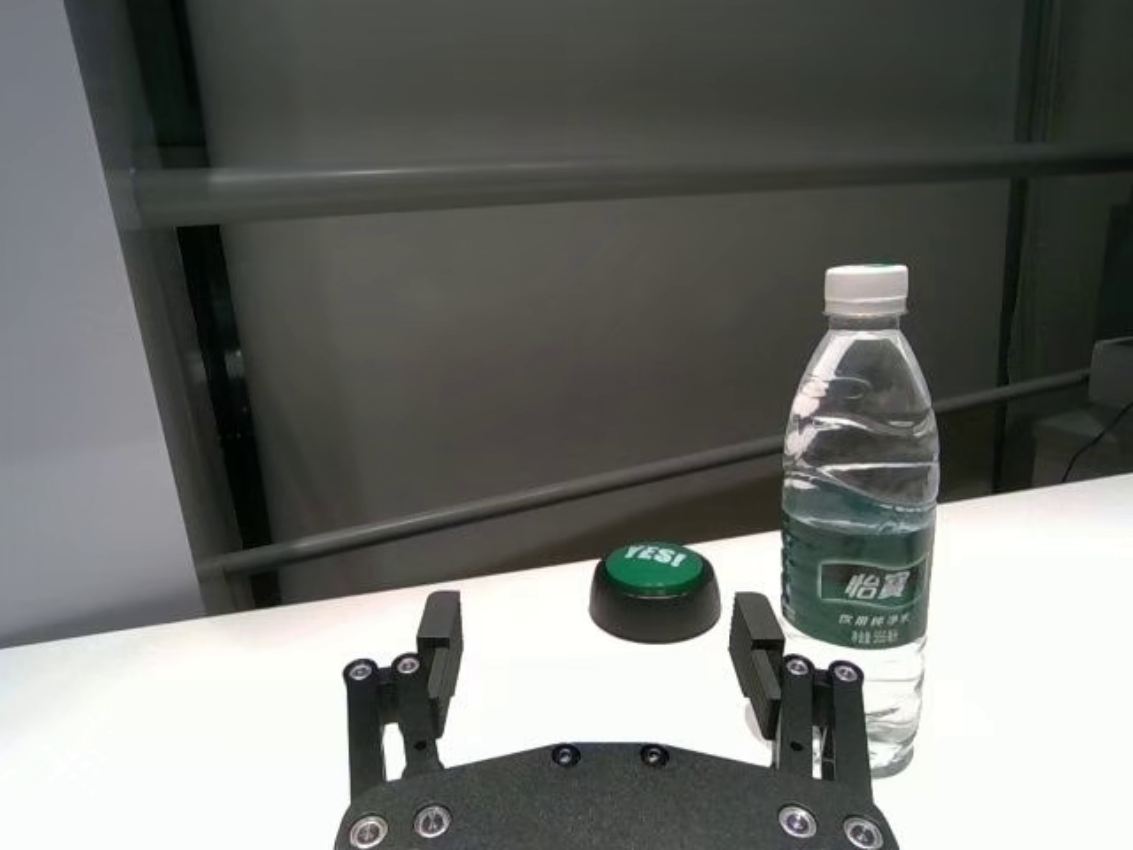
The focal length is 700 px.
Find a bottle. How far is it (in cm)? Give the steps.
Position in the image: (859, 447)
Opposite edges: (783, 520), (933, 520)
Size in the image = 933 - 783 = 150 px
Actual size ~ 5.9 cm
Depth = focal length * actual size / size in the image = 700 * 5.9 / 150 = 27.5 cm
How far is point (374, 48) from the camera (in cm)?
78.8
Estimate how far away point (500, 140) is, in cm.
86.4
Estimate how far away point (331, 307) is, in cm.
82.8
